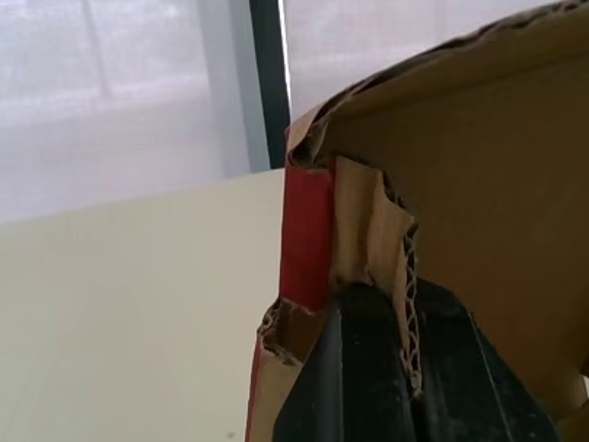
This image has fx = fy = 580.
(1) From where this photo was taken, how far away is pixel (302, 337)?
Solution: 97 mm
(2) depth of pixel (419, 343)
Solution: 70 mm
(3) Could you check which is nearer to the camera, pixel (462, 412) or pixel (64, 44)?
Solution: pixel (462, 412)
